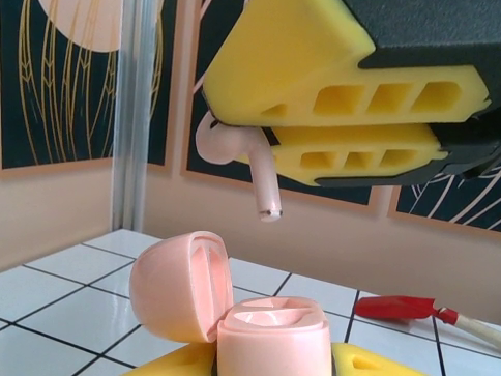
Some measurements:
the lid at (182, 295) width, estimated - 22 mm
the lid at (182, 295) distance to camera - 74 mm
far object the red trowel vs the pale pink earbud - The red trowel
